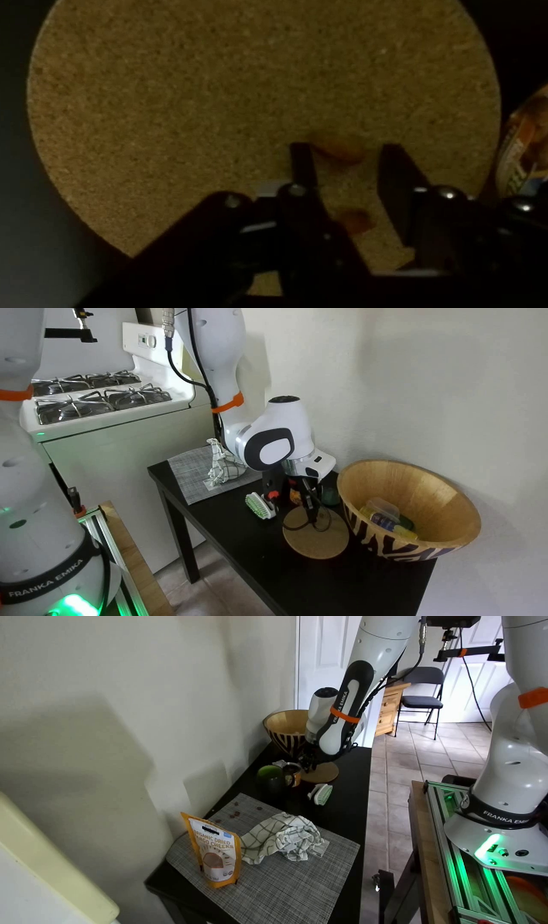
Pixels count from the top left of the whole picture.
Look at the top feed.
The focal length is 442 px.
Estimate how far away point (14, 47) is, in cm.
15.9
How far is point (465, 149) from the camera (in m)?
0.164
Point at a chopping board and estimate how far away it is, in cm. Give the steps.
Pixel: (212, 60)
Opposite edges: (28, 109), (477, 29)
Size in pixels = sqrt((477 - 28)^2 + (109 - 29)^2) = 456 px
True size: about 15.9 cm
Distance from the camera = focal length * true size / size in pixels = 442 * 15.9 / 456 = 15.4 cm
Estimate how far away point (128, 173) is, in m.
0.182
